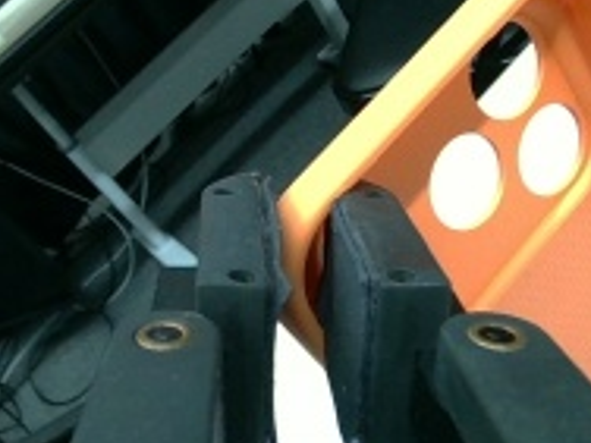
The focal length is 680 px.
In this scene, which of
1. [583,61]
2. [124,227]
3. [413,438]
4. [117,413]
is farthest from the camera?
[124,227]

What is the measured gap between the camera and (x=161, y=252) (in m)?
1.667

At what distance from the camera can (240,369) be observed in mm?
84

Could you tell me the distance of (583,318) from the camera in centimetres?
17.2

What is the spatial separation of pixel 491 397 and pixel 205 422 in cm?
2.7

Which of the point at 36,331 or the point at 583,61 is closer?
the point at 583,61

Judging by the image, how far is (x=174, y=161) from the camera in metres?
2.061

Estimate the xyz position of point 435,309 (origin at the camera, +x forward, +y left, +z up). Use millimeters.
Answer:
(82, -16, -10)

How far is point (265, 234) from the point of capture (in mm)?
97

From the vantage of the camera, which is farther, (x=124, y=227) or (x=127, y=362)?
(x=124, y=227)

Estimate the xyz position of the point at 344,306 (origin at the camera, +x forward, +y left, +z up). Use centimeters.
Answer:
(9.3, -0.6, -1.2)

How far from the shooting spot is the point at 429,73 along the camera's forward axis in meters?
0.122

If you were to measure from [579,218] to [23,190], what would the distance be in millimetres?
1797

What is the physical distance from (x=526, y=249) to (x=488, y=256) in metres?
0.011

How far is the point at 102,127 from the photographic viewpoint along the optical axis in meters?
1.592

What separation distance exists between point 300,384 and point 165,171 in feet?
5.613

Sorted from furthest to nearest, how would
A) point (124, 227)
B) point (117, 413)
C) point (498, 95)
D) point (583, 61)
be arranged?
point (124, 227) > point (498, 95) > point (583, 61) > point (117, 413)

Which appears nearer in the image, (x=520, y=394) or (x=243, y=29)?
(x=520, y=394)

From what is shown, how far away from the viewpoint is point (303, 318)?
10.8 cm

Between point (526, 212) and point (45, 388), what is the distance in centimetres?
162.9

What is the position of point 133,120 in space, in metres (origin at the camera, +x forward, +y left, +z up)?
(1.634, 0.393, 0.242)

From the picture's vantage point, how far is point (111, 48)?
1877mm

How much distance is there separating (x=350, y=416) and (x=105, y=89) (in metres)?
1.950
